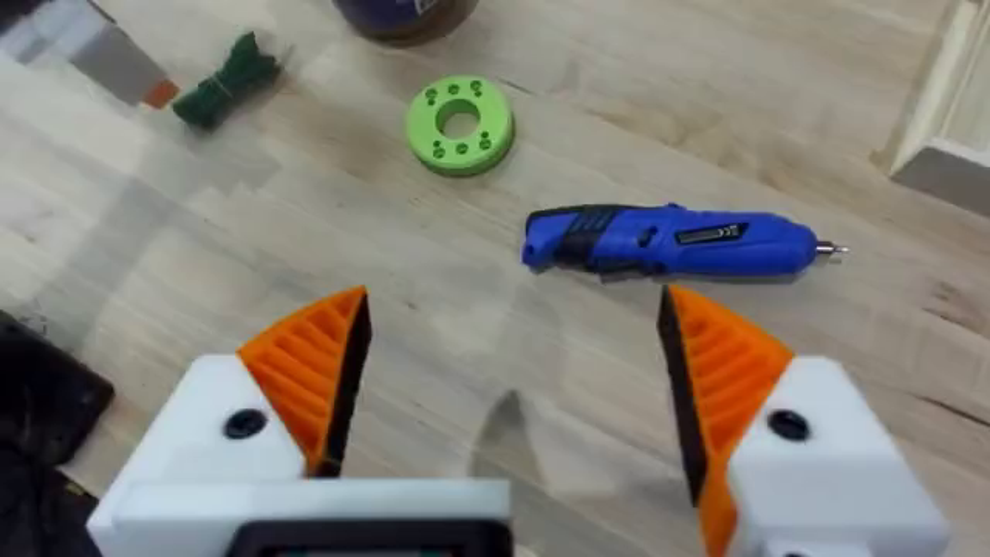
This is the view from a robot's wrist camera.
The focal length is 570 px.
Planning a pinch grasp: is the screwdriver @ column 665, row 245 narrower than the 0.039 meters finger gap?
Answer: Nope.
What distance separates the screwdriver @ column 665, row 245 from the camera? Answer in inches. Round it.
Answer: 16 inches.
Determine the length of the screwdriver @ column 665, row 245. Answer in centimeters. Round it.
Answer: 23 centimeters.
